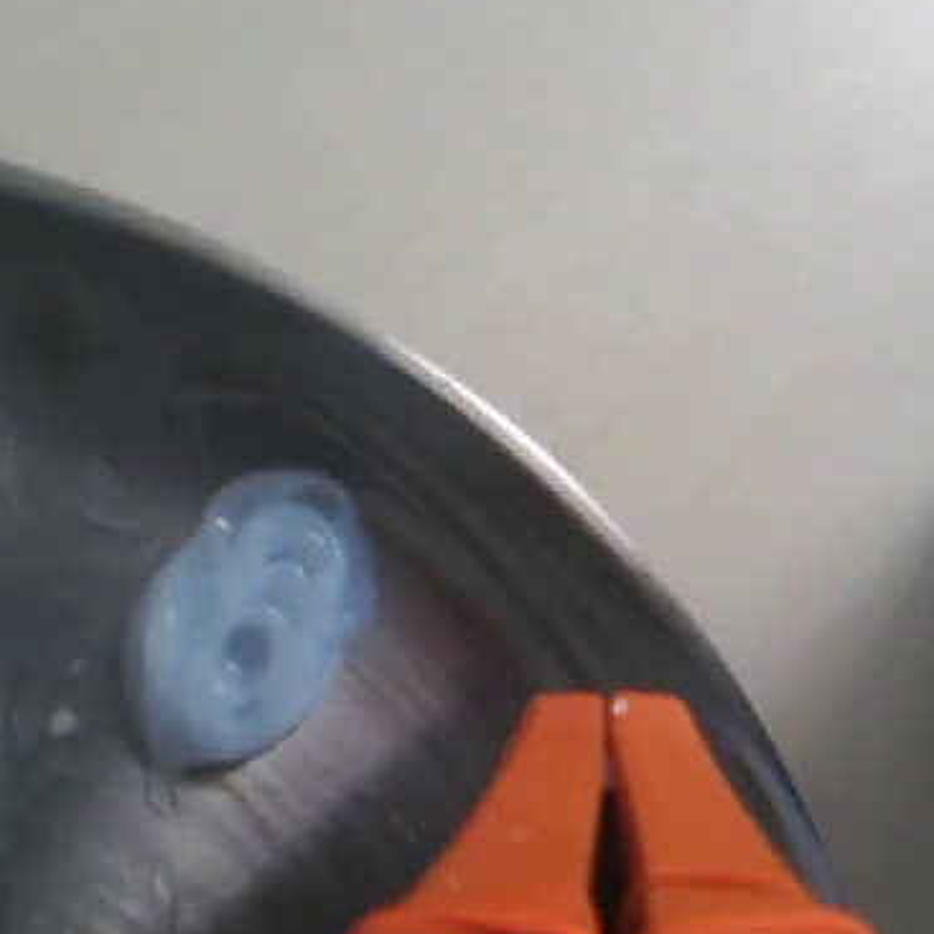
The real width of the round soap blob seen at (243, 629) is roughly 0.023m.
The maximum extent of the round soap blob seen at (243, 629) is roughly 0.037m.
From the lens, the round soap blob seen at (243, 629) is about 0.146m away.
